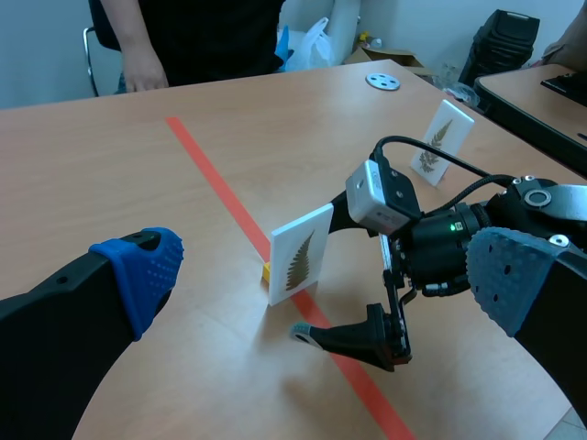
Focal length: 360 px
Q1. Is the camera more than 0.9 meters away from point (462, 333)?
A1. Nope.

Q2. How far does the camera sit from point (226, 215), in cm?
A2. 43.0 centimeters.

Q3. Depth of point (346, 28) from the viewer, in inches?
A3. 61.5 inches.

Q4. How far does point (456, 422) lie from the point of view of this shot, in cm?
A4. 31.1 centimeters.

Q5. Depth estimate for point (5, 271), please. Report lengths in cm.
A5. 34.1 centimeters.

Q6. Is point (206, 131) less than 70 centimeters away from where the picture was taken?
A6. Yep.

